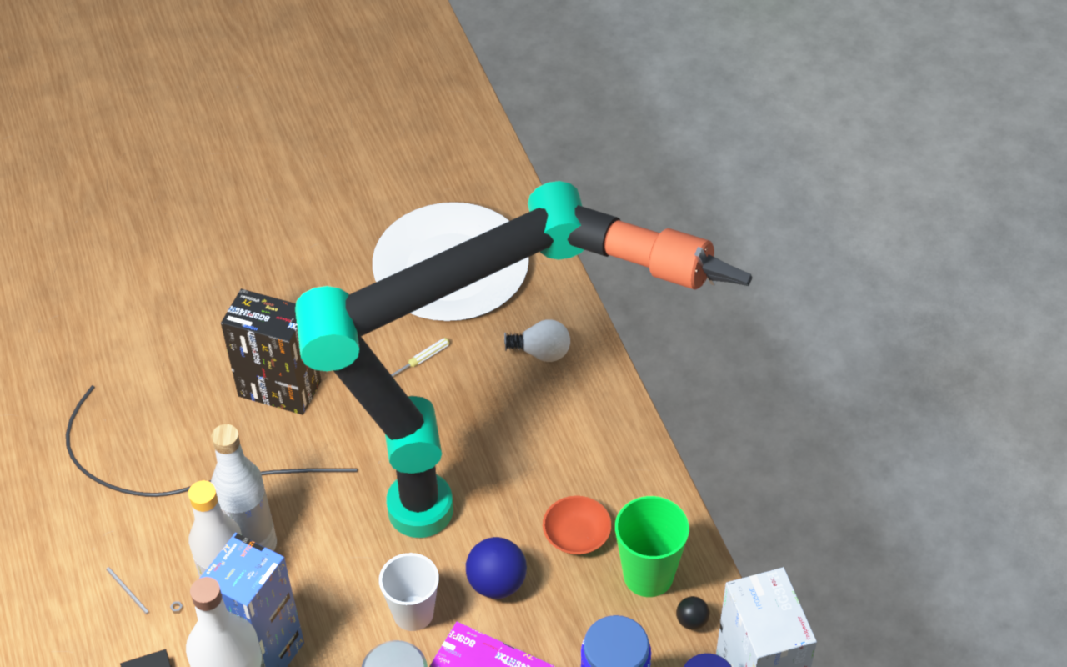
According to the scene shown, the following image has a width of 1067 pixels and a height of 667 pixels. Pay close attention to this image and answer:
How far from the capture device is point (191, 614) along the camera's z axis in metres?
2.129

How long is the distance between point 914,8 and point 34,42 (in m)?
2.168

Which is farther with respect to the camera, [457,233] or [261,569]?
[457,233]

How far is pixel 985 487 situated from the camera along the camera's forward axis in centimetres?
329.1

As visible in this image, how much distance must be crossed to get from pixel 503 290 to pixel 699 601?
1.822 feet

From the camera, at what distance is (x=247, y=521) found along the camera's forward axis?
210.0cm

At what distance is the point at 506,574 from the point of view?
208.8 cm

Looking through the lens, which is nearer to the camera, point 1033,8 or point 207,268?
point 207,268

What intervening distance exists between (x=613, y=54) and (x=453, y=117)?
4.762ft

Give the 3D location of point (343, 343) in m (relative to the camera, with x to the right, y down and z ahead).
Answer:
(-0.202, 0.011, 1.881)

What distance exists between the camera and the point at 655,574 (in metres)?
2.079

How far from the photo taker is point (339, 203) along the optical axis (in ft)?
8.356

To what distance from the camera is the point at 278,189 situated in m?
2.565

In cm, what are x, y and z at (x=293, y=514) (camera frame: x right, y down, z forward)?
(-30.1, 22.6, 221.7)

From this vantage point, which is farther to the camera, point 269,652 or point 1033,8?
point 1033,8

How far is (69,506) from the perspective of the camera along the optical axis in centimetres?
222.8

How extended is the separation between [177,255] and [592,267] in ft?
4.291
